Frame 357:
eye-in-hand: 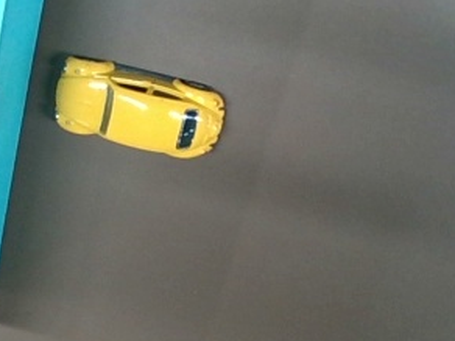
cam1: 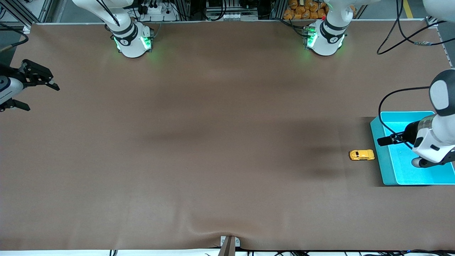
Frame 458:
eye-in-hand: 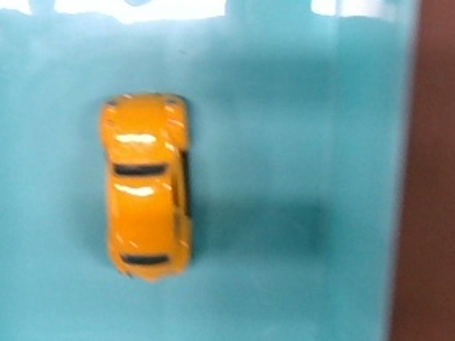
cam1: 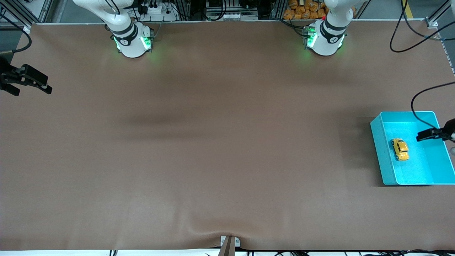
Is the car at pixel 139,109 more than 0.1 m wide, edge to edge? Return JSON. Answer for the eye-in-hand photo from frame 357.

{"estimate": false}

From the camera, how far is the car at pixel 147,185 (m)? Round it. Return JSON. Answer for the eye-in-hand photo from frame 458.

{"estimate_m": 0.31}

